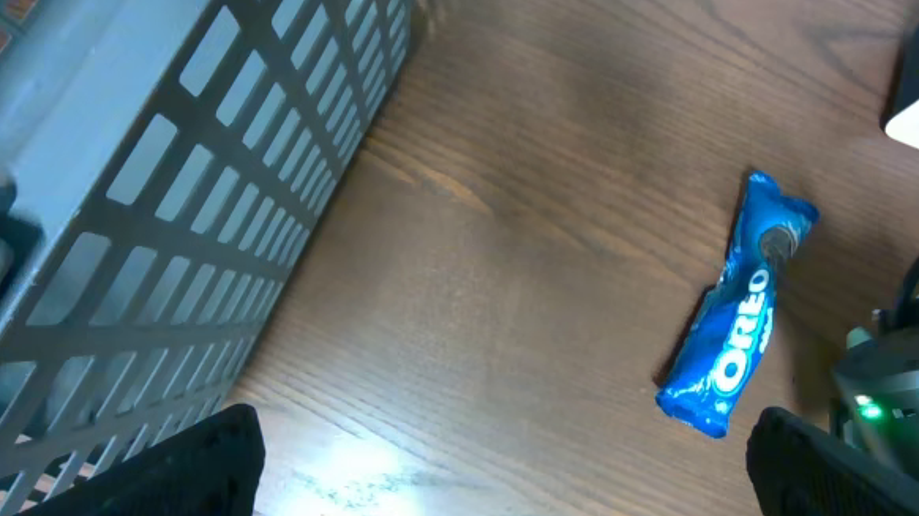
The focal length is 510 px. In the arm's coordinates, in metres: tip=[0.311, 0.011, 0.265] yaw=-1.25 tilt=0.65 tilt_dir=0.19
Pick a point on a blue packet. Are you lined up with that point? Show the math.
Blue packet: at (725, 344)
Going straight down, the gripper lands at: (460, 373)
Offset right in the picture ≈ 0.175 m
Offset up in the picture ≈ 0.021 m
Picture right, in the arm's axes = (cos(yaw), sin(yaw)) = (cos(-1.25), sin(-1.25)) = (0.315, -0.949)
Picture up, in the arm's axes = (-sin(yaw), cos(yaw)) = (0.949, 0.315)
Move = offset right × picture right + offset up × picture up = 0.175 × (0.315, -0.949) + 0.021 × (0.949, 0.315) = (0.075, -0.159) m
Target = tip + move = (0.311, 0.011) + (0.075, -0.159) = (0.386, -0.148) m
Distance to move = √(0.075² + (-0.159)²) = 0.176 m
Lined up (within 0.02 m)? 0.176 ≥ 0.02, so no
